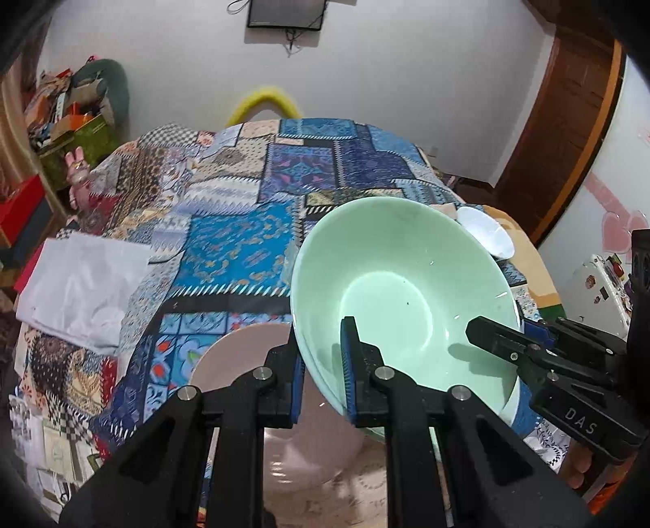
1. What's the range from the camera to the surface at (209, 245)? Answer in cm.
Approx. 35.5 centimetres.
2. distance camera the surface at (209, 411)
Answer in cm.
Approx. 6.1 centimetres.
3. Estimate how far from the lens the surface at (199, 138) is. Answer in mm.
Approx. 727 millimetres.
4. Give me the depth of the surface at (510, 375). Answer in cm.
Approx. 10.5 centimetres.
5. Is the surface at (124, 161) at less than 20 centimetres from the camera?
No.
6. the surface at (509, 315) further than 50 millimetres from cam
Yes.
